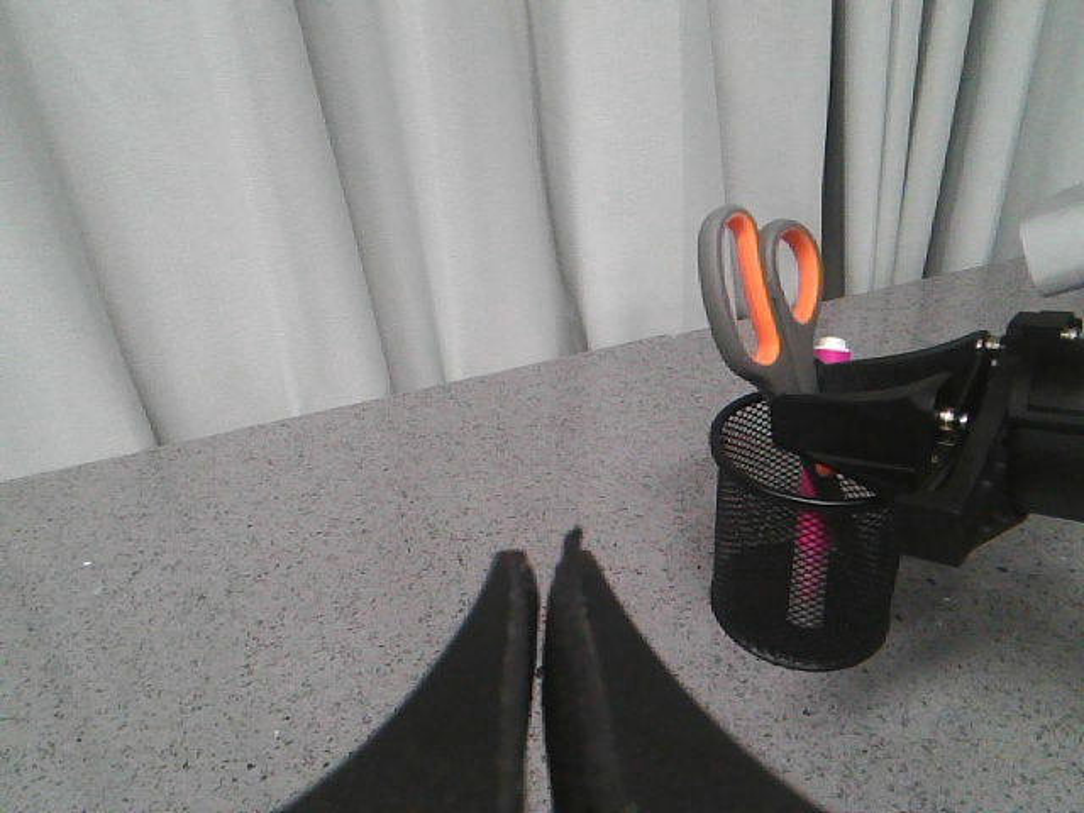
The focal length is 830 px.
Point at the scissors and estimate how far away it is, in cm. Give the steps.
Pixel: (781, 365)
Endpoints: (760, 231), (760, 388)
Apparent size = 388 - 231 = 157 px
Physical size ≈ 6.1 cm
Depth = focal length × physical size / apparent size = 830 × 6.1 / 157 = 32.2 cm
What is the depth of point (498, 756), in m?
0.067
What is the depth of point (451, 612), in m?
0.413
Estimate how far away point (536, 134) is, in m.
0.573
